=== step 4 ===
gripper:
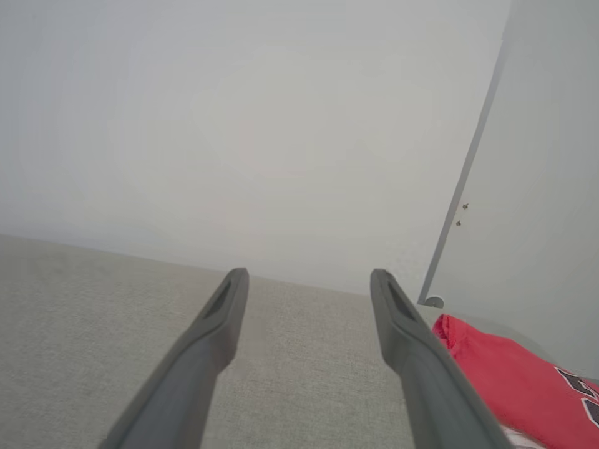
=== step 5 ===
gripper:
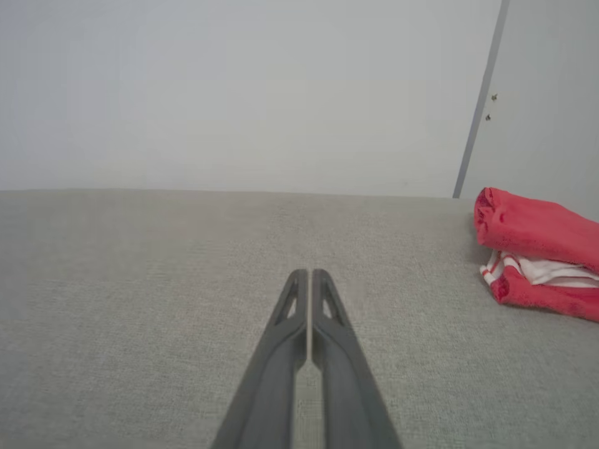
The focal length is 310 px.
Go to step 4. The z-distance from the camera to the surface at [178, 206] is 0.625 meters.
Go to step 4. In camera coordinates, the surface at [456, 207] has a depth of 0.655 meters.
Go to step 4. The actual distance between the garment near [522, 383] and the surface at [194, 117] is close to 0.595 meters.
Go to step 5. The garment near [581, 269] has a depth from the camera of 0.248 meters.
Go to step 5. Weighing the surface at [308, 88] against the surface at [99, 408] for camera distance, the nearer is the surface at [99, 408].
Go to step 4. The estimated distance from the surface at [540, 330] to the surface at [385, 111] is 0.673 meters.
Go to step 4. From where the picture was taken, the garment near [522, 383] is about 0.275 meters away.
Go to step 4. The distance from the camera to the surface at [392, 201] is 0.584 meters.
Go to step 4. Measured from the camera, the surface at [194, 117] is 0.562 meters away.
